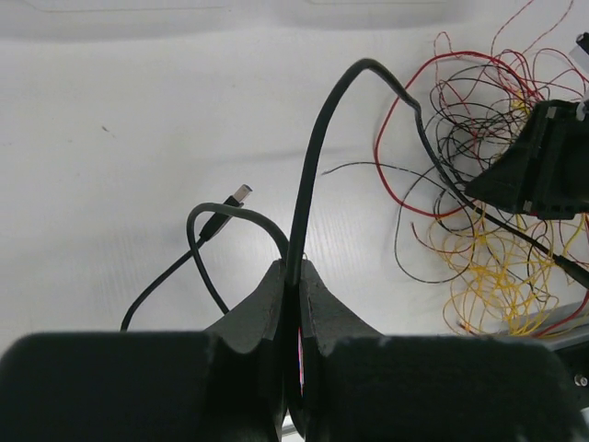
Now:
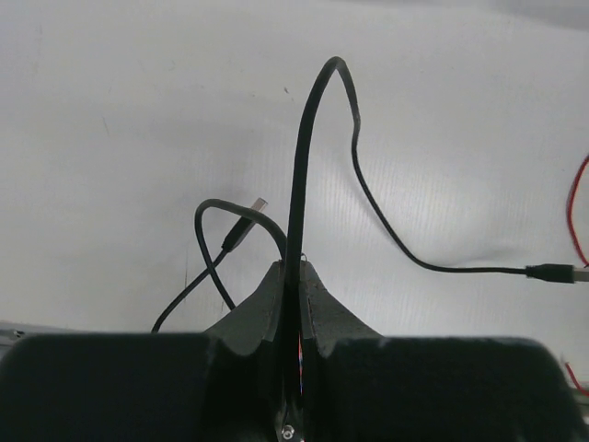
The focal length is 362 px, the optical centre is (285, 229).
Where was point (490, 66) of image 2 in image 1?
[295, 70]
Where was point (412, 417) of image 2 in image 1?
on the gripper
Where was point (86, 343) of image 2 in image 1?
on the gripper
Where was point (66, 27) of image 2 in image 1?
out of view
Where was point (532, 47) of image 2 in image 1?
[324, 49]
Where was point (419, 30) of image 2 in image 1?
[221, 52]
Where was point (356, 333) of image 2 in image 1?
on the gripper
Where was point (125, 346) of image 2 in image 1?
on the gripper
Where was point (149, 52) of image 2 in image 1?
out of view
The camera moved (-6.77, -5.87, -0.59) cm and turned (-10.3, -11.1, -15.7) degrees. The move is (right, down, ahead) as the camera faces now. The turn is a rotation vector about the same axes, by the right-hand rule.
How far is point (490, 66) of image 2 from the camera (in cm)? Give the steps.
Match in image 1: (295, 70)
Lens distortion: too large to triangulate
Depth by eye ≈ 34.7 cm
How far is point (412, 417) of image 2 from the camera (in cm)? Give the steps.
Match in image 1: it moves with the camera, so can't triangulate
Depth by eye ≈ 2.9 cm
